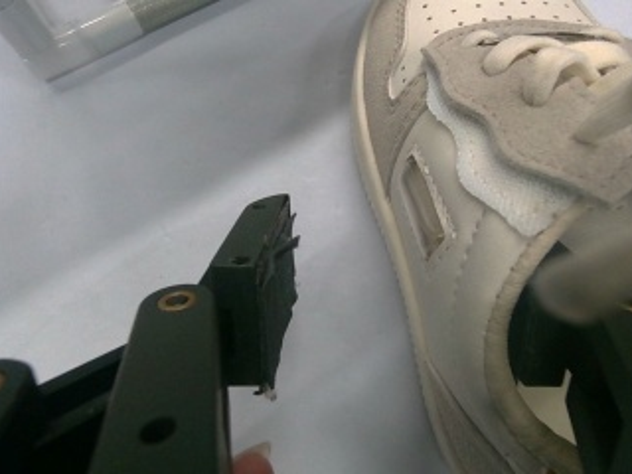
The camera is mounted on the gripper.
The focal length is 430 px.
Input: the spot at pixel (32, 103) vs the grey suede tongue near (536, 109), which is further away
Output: The spot at pixel (32, 103).
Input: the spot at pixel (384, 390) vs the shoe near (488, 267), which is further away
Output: The spot at pixel (384, 390).
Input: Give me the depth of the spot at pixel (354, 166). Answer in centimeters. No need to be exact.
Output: Roughly 14 cm.
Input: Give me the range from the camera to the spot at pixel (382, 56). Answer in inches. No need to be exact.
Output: Roughly 4 in.
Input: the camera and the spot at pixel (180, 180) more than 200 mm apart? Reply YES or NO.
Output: NO.
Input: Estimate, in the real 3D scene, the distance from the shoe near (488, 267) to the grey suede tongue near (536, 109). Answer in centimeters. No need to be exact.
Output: Roughly 3 cm.
